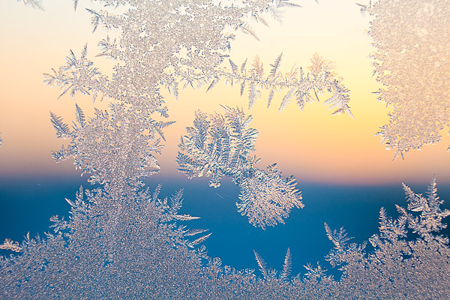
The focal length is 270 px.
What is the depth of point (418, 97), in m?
0.086
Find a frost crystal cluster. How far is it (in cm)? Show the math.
Pixel: (238, 163)
Edge pixels: (194, 123), (287, 216)
Apparent size = sqrt((287 - 194)^2 + (216 - 123)^2) = 132 px
Actual size ≈ 4.3 cm
Depth = focal length * actual size / apparent size = 270 * 4.3 / 132 = 8.8 cm
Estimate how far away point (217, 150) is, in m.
0.087
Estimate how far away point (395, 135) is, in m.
0.089
